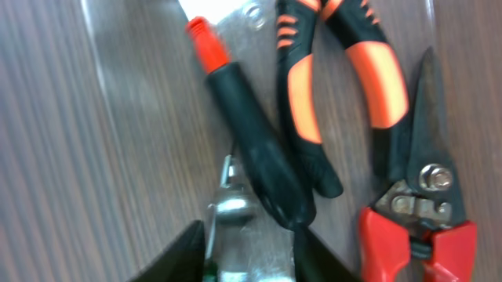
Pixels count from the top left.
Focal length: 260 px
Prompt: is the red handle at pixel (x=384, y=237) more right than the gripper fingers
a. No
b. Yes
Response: b. Yes

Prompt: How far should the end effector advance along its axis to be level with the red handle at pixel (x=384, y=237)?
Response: 1.4 centimeters

